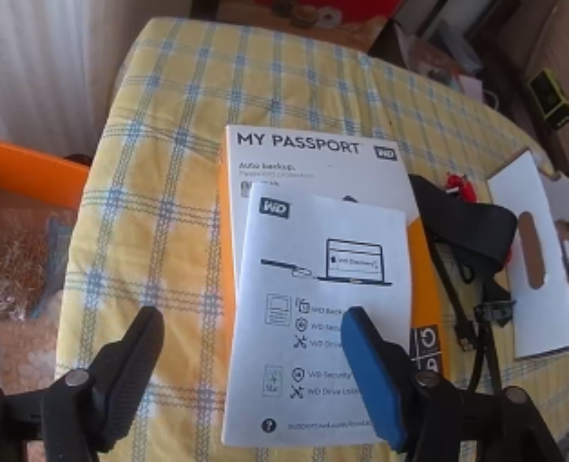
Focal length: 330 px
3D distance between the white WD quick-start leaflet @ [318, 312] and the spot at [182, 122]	14.0 centimeters
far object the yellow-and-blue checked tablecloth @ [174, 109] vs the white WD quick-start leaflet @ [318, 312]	the yellow-and-blue checked tablecloth
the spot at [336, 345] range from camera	11.8 centimeters
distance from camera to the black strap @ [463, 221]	19.6 centimeters
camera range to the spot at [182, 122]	18.8 centimeters
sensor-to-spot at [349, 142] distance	17.0 centimeters
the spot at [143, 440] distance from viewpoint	11.7 centimeters
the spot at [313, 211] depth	13.5 centimeters
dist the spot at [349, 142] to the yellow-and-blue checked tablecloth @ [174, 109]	10.9 centimeters
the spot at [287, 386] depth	10.9 centimeters
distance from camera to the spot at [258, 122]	20.9 centimeters
